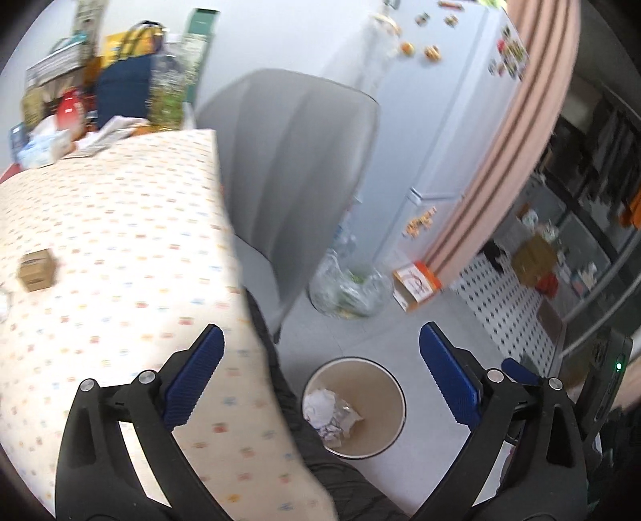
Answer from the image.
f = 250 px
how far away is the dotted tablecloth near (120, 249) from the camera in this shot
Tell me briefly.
The depth of the dotted tablecloth near (120, 249) is 19.5 centimeters.

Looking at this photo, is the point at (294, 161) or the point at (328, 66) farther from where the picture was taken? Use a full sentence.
Measured from the camera, the farther of the point at (294, 161) and the point at (328, 66) is the point at (328, 66).

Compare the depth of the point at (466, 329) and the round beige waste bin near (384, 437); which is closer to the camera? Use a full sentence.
In this photo, of the point at (466, 329) and the round beige waste bin near (384, 437), the one closer to the camera is the round beige waste bin near (384, 437).

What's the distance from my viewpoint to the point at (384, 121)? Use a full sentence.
The point at (384, 121) has a depth from the camera of 88.8 centimeters.

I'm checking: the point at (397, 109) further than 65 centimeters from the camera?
yes

